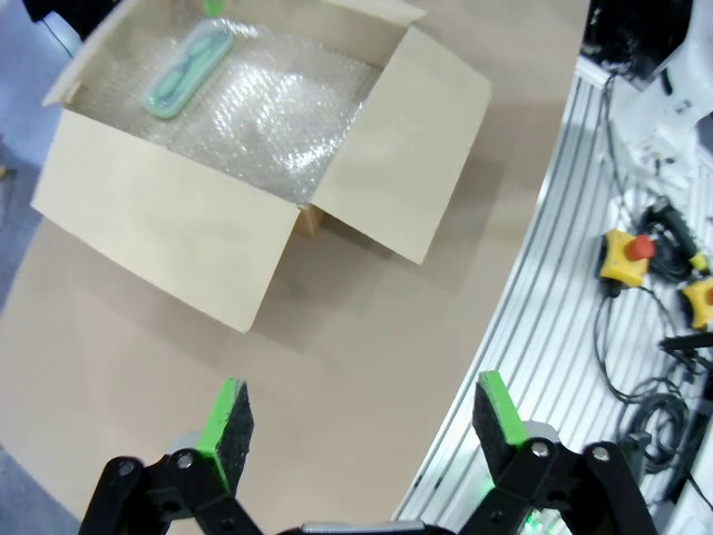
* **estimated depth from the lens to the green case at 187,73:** 44.4 cm
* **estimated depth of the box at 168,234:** 36.5 cm
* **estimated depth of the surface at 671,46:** 169.9 cm
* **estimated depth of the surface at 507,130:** 49.9 cm
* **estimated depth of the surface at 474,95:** 41.6 cm
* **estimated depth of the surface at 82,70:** 35.7 cm
